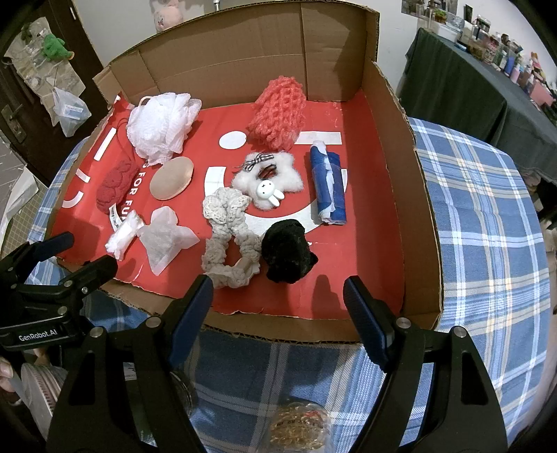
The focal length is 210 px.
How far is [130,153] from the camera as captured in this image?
24.1 cm

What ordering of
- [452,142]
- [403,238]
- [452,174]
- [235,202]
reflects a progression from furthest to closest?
[452,142], [452,174], [235,202], [403,238]

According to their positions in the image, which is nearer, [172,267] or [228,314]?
[228,314]

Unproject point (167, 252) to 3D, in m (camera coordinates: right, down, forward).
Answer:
(-0.091, 0.025, 0.163)

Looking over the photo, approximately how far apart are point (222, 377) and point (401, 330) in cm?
13.0

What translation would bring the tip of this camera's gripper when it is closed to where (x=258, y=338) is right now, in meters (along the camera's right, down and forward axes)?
(-0.011, 0.025, -0.027)

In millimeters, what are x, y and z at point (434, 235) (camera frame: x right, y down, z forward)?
(75, 6, 82)

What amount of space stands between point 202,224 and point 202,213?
12mm

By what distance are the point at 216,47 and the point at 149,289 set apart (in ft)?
0.879

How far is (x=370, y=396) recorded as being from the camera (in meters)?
0.106

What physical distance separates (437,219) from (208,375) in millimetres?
236

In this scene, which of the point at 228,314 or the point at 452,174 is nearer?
the point at 228,314

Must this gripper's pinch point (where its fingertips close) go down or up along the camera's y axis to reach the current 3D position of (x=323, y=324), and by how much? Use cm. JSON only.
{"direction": "down", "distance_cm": 2.7}

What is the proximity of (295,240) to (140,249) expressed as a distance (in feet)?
0.497

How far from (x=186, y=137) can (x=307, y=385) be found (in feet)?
0.904

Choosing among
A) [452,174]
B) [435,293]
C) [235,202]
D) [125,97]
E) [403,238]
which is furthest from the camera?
[125,97]

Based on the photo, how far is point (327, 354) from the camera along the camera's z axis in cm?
12.6

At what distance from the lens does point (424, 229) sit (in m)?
0.092

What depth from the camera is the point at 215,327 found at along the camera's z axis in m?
0.108

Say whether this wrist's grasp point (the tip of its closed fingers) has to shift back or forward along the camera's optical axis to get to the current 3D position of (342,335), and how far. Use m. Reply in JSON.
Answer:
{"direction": "back", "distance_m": 0.027}

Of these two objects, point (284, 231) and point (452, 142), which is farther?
point (452, 142)

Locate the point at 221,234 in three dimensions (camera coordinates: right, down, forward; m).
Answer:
(-0.042, 0.009, 0.159)

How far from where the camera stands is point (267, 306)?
145 millimetres

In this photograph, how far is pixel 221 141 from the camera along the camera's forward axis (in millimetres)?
229

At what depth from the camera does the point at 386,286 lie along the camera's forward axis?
0.429 ft

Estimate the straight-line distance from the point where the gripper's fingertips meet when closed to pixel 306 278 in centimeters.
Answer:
3.1

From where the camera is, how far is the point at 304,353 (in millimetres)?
129
